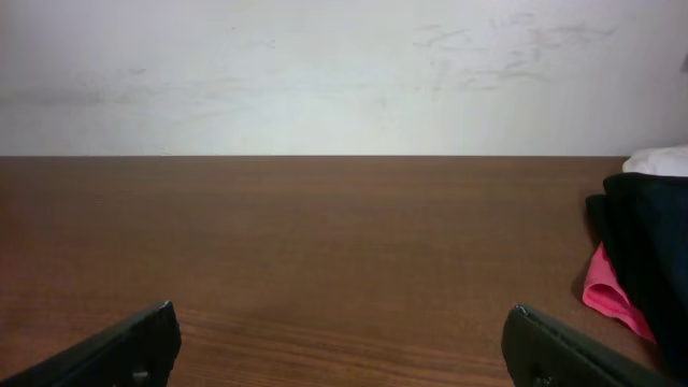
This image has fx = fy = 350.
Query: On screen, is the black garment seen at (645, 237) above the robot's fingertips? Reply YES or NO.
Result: YES
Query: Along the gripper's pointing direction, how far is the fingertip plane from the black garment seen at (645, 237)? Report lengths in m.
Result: ~0.185 meters
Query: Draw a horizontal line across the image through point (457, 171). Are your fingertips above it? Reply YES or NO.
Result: NO
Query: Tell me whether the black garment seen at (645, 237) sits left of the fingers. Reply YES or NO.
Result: NO
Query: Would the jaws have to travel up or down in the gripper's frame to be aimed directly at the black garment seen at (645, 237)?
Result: down
